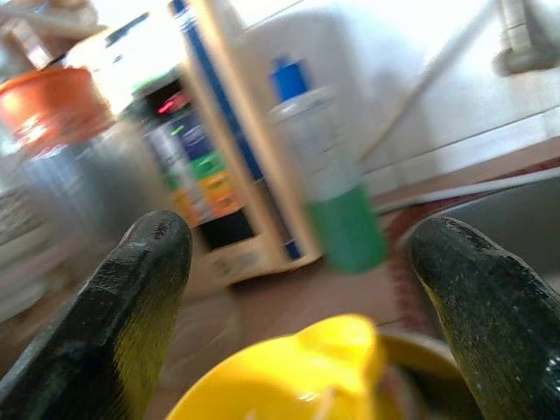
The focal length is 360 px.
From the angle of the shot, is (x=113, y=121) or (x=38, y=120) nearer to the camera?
(x=38, y=120)

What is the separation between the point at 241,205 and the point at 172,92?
0.117 m

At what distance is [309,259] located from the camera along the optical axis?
13.57 inches

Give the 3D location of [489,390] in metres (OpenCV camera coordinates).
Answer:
(0.043, 0.038, 0.072)

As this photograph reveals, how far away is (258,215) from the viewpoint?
334mm

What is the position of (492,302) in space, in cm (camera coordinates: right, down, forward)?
(4.1, 1.8, 6.7)

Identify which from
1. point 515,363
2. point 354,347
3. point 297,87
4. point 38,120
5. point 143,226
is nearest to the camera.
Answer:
point 515,363

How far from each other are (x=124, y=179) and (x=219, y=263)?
14.2 centimetres

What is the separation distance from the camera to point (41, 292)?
250 mm

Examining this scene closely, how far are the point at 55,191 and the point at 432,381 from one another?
26.0cm

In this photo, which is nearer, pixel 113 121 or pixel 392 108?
pixel 113 121

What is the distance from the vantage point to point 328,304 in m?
0.307

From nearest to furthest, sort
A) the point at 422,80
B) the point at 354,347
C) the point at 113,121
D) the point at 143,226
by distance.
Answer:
the point at 143,226
the point at 354,347
the point at 113,121
the point at 422,80

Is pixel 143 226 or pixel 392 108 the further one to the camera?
pixel 392 108

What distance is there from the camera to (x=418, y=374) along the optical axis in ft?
0.613

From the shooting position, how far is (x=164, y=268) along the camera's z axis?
0.260 ft

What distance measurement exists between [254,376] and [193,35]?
0.259 metres

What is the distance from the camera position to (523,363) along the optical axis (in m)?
0.060

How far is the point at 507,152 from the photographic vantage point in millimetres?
451

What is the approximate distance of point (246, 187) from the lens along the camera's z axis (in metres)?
0.326

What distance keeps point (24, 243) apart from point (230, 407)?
0.622ft

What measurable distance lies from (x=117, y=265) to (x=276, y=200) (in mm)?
260

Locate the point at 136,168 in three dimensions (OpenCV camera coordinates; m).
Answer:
(-0.108, -0.030, 0.260)
